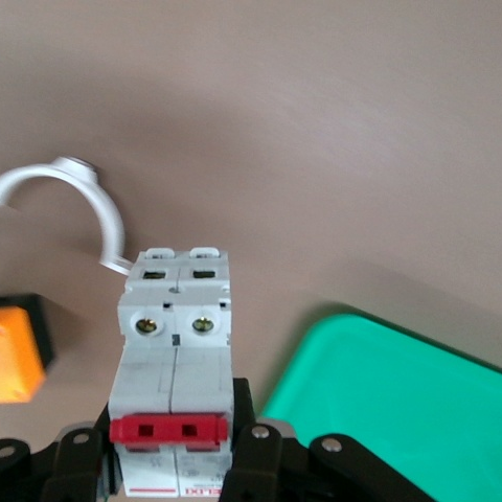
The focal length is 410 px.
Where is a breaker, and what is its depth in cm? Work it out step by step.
Position in the image: (172, 394)
Endpoints: (117, 372), (231, 372)
Apparent size = 231 − 117 = 114 px
Real size ≈ 3.5 cm
Distance = focal length × real size ÷ apparent size = 410 × 3.5 ÷ 114 = 12.6 cm
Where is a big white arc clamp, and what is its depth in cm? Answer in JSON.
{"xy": [70, 169], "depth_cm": 34.2}
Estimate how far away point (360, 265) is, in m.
0.357
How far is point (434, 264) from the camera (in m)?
0.351
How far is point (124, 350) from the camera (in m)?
0.133
